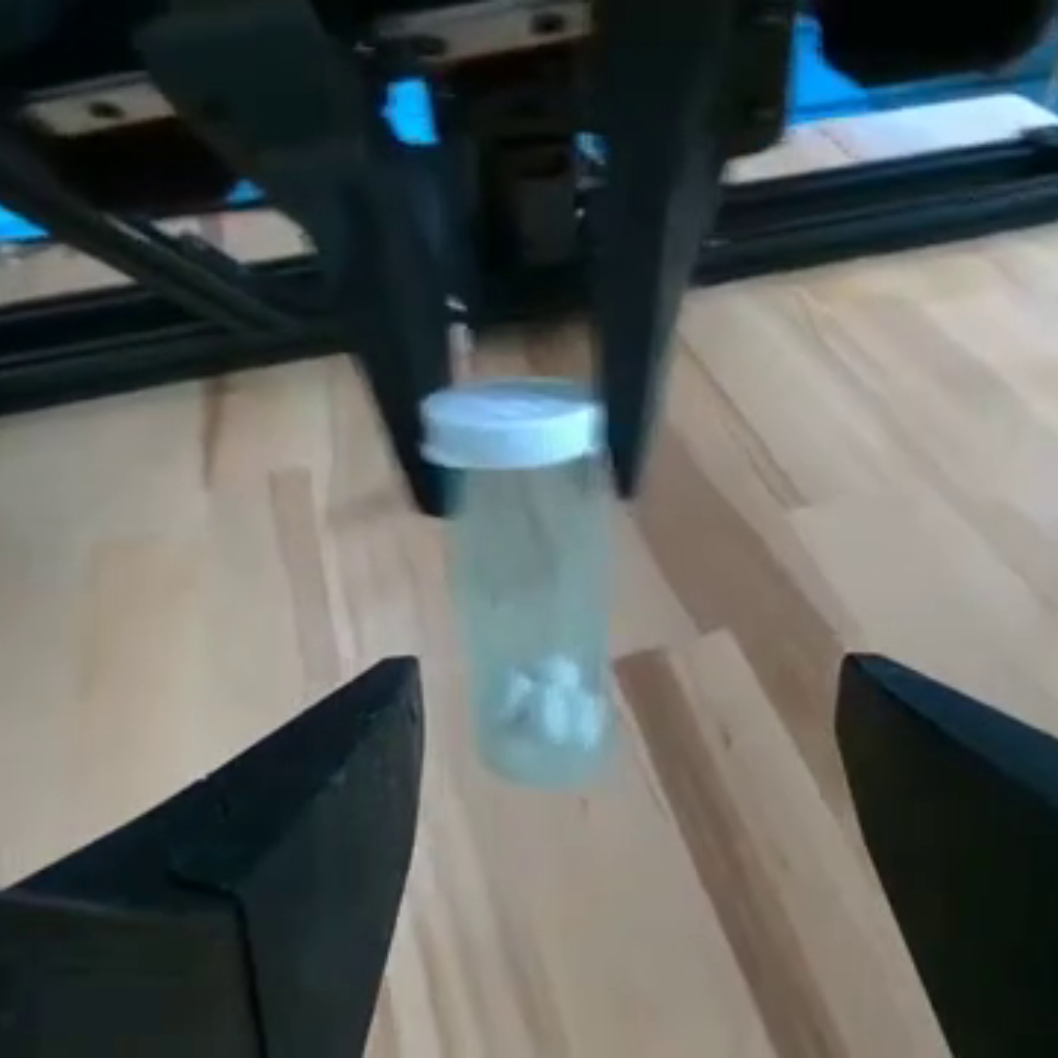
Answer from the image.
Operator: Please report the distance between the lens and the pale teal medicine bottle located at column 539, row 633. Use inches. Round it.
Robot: 6 in
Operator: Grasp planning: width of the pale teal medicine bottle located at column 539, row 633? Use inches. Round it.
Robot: 1 in
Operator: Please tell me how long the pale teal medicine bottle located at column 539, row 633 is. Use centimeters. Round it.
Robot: 7 cm
